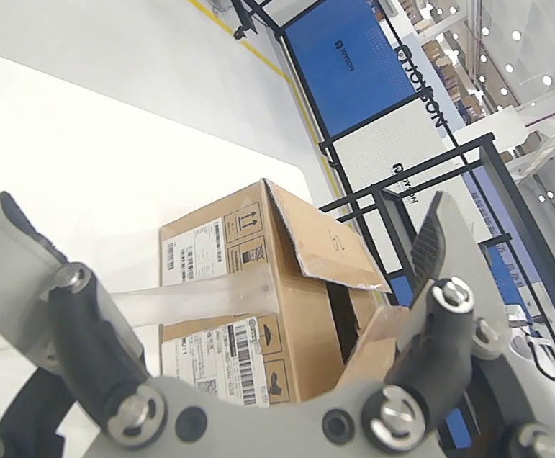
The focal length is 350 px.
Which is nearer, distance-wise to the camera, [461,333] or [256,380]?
[461,333]

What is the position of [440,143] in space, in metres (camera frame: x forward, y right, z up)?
(2.981, 1.434, 0.745)

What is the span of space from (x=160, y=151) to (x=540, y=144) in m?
6.043

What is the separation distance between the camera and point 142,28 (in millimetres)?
1663

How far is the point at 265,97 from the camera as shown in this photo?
274.8cm

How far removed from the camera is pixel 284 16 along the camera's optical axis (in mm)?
3509

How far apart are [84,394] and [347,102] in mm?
3583

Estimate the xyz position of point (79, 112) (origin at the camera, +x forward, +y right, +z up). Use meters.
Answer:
(0.385, -0.237, 0.137)

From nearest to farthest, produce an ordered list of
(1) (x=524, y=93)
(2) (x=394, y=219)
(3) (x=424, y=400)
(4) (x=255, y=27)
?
(3) (x=424, y=400)
(2) (x=394, y=219)
(4) (x=255, y=27)
(1) (x=524, y=93)

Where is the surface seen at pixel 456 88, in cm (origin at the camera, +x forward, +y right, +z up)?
(499.0, 271.9, 209.8)

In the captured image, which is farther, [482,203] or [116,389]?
[482,203]

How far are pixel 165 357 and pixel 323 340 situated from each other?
0.152m

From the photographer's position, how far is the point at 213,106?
2.009 metres

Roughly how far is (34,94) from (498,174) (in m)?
1.049

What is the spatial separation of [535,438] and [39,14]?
1670 millimetres

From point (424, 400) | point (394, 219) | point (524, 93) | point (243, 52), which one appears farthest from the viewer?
point (524, 93)

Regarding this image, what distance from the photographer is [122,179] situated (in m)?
0.410

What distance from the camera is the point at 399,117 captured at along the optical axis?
312.1cm

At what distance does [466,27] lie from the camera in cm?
493.3

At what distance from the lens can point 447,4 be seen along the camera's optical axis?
4.732 meters

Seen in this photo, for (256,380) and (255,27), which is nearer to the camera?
(256,380)

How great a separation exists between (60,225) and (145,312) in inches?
4.70

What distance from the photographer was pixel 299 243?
33.2cm
